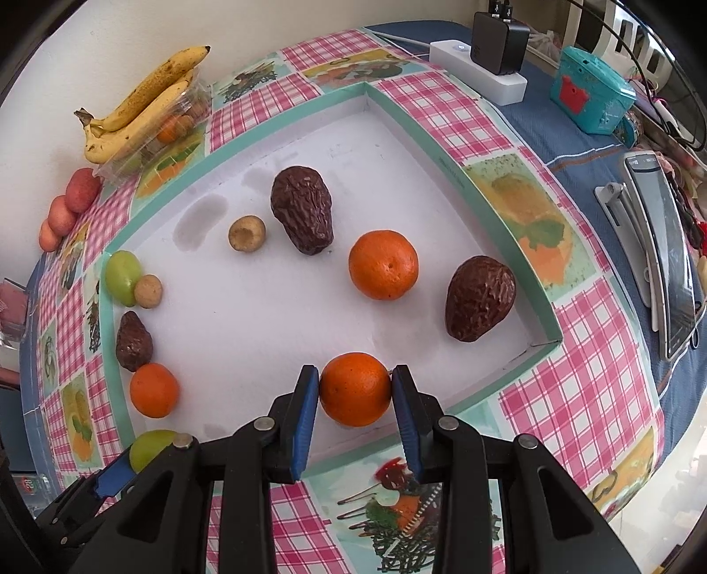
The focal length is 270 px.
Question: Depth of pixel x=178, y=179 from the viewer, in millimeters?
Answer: 174 millimeters

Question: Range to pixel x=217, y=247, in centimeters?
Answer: 17.9 centimeters

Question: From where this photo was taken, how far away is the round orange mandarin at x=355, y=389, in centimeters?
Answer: 11.1 centimeters

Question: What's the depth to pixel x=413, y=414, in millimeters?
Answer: 81 millimeters

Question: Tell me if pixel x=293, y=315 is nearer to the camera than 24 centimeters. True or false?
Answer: true

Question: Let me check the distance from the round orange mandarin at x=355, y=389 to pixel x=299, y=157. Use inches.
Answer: 6.8 inches

